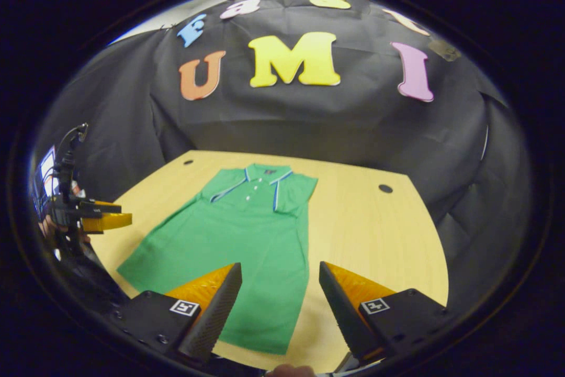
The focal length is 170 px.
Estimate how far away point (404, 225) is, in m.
0.34
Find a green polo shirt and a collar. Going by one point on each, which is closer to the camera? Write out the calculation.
Green polo shirt: pixel (241, 223), depth ≈ 38.7 cm
Collar: pixel (273, 173), depth ≈ 58.4 cm
Compare the depths: 38.7 < 58.4
Closer to the camera: green polo shirt
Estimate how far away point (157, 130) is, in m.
0.73
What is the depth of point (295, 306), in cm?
21.3
